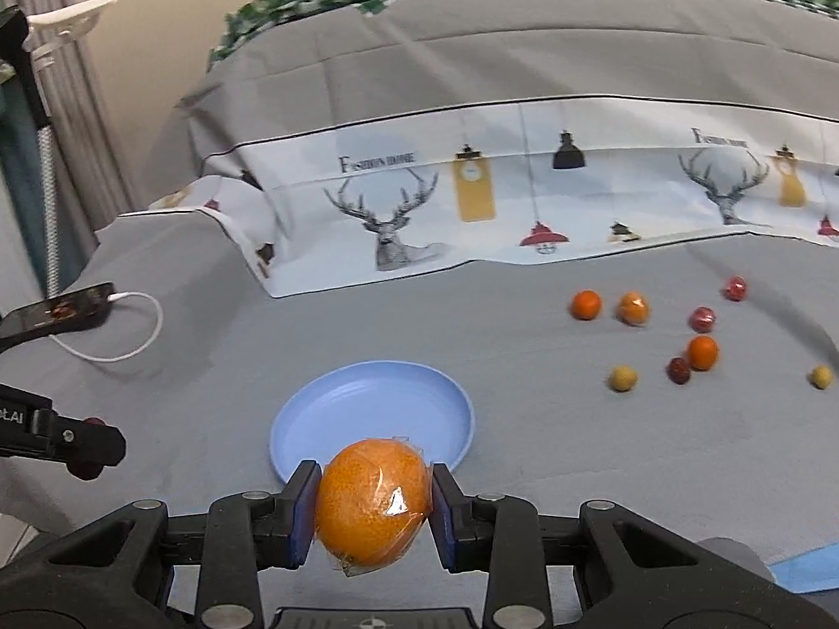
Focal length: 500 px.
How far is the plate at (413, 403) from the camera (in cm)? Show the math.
True span ~ 19.9 cm
Edge pixels: (272, 426), (473, 410)
Span in the image = sqrt((473 - 272)**2 + (426 - 410)**2) = 202 px
Distance = focal length * true span / span in the image = 500 * 19.9 / 202 = 49.3 cm
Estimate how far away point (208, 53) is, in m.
0.890
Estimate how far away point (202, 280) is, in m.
0.621
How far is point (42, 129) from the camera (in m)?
0.703
